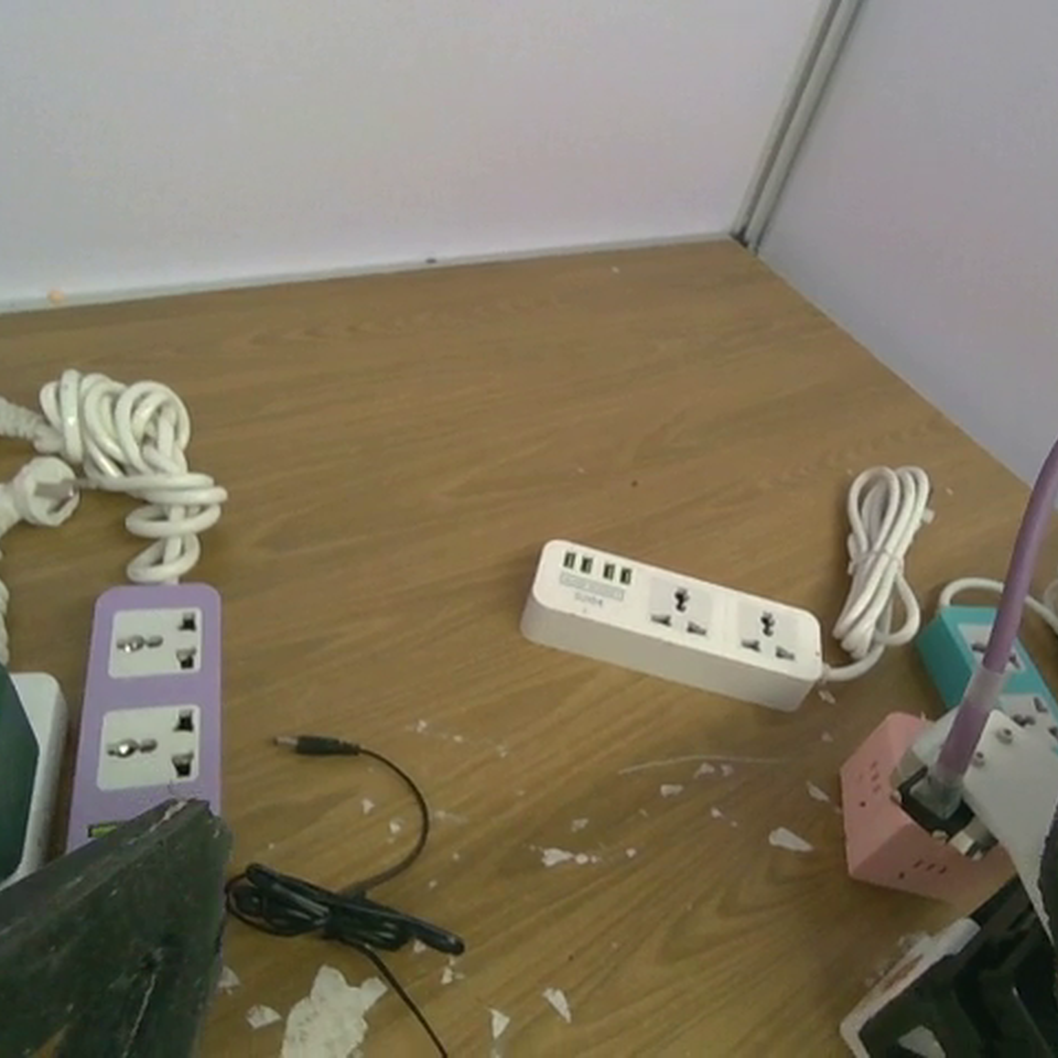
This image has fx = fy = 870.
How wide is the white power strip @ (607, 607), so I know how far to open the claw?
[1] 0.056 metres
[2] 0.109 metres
[1]
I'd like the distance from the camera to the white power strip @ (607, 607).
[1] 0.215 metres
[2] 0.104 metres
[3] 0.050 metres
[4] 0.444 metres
[4]
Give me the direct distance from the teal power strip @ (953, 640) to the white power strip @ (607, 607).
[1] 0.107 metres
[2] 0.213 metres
[2]
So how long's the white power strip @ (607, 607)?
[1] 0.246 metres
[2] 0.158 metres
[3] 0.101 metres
[2]
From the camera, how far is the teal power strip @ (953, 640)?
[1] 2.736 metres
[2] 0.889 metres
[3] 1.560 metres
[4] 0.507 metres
[4]
